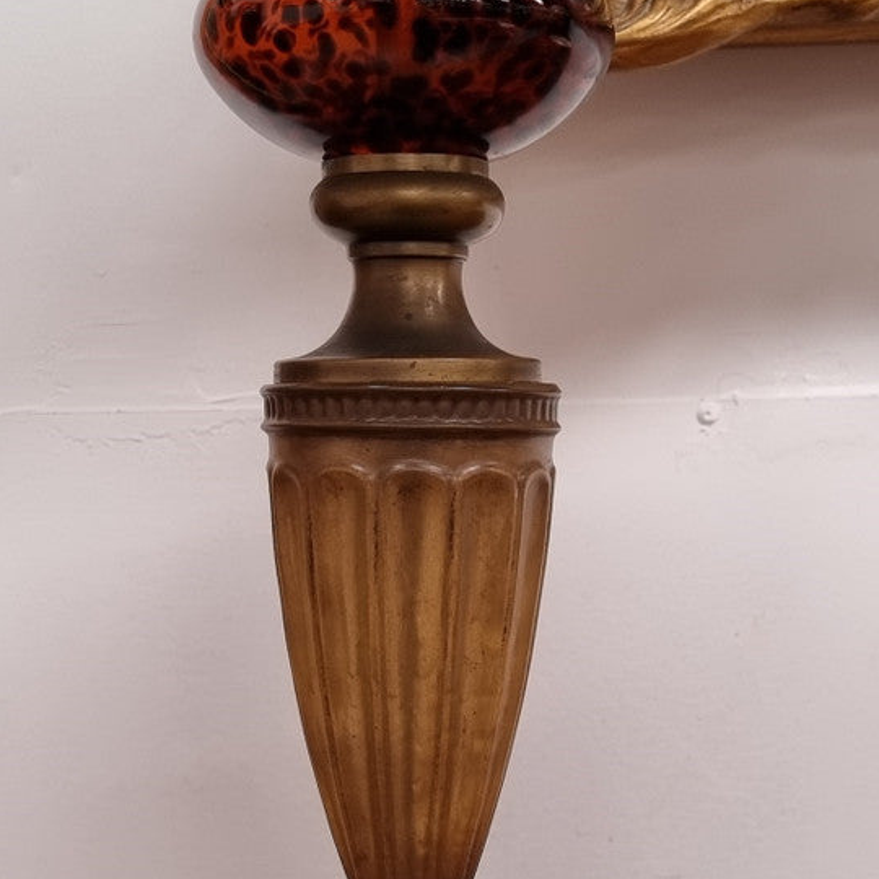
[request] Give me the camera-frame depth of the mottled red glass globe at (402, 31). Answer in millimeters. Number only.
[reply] 771
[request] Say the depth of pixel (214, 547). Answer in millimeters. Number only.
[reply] 1182
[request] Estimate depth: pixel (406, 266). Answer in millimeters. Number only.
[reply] 817
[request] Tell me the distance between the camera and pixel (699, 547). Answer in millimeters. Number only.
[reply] 1175
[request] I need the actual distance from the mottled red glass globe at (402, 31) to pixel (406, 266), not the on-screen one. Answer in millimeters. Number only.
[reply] 71
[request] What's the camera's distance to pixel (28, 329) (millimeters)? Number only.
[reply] 1169
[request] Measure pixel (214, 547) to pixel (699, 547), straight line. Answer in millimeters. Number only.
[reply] 196
